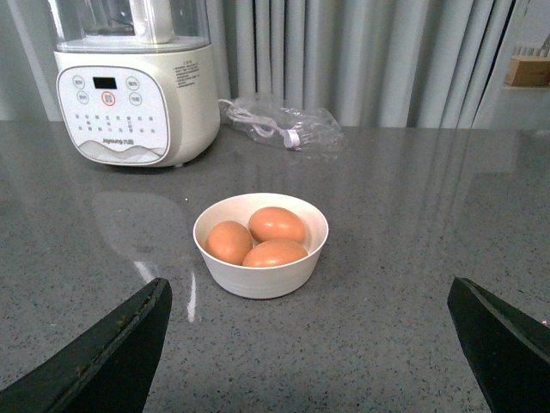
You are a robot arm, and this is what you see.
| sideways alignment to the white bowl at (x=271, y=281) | Left 1 centimeter |
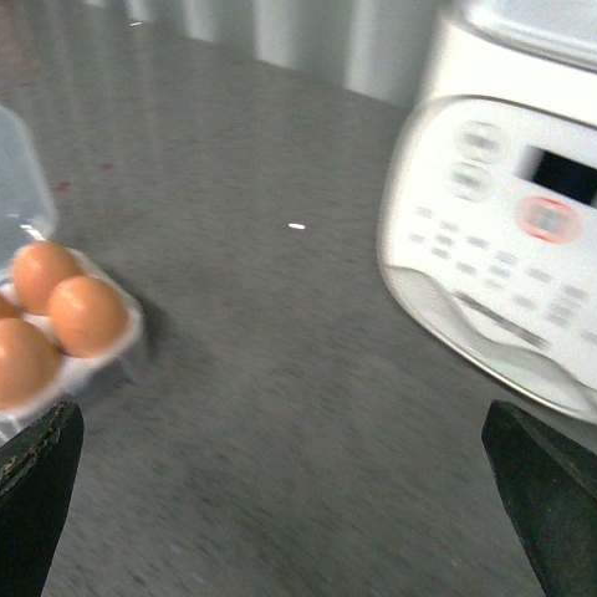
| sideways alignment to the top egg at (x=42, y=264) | Left 12 centimeters |
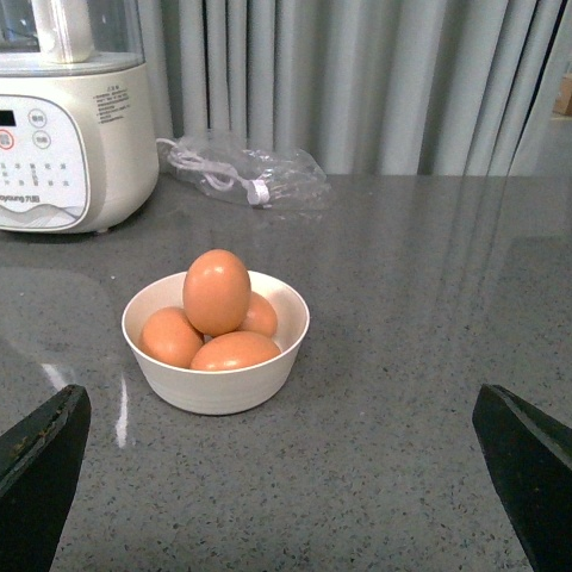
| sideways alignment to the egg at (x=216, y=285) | Left 2 centimeters |
